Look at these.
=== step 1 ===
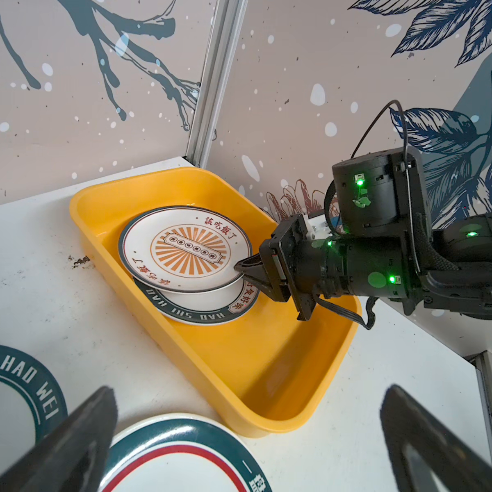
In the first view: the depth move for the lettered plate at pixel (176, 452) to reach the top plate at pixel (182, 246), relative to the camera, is farther
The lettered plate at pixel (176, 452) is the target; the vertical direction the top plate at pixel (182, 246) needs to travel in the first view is down.
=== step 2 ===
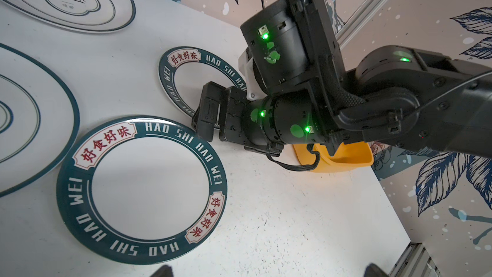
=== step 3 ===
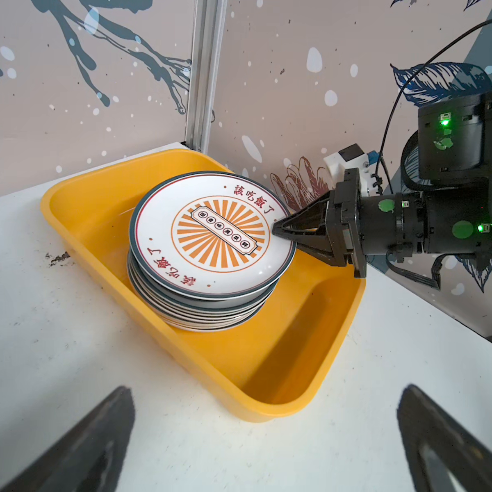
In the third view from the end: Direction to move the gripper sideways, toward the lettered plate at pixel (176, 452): left.
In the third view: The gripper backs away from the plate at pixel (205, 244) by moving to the right.
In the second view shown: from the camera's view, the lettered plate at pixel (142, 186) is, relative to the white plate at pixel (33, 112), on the right.
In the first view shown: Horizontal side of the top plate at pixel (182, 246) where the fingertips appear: right
